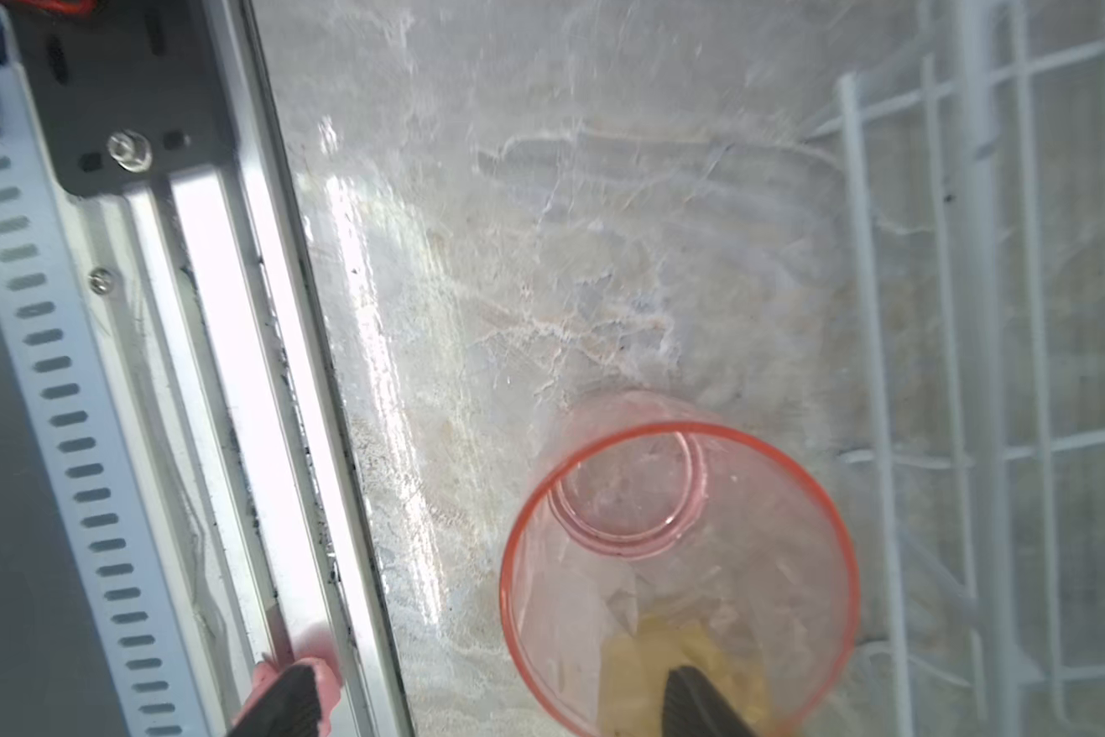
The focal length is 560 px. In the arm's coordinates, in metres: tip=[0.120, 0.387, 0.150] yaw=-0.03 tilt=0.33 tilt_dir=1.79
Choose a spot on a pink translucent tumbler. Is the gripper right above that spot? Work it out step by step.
Pink translucent tumbler: at (676, 549)
Going straight down, the gripper lands at: (513, 458)
Error right in the picture ≈ 0.066 m
Error up in the picture ≈ -0.034 m
Picture right, in the arm's axes = (cos(yaw), sin(yaw)) = (cos(-0.03), sin(-0.03)) = (1.000, -0.030)
Picture up, in the arm's axes = (-sin(yaw), cos(yaw)) = (0.030, 1.000)
Move = error right · picture right + error up · picture up = 0.066 · (1.000, -0.030) + (-0.034) · (0.030, 1.000) = (0.065, -0.036) m
Goal = tip + move = (0.120, 0.387) + (0.065, -0.036) = (0.185, 0.351) m
Distance to move = √(0.065² + (-0.036)²) = 0.074 m
Lined up (within 0.02 m)? 0.074 ≥ 0.02, so no
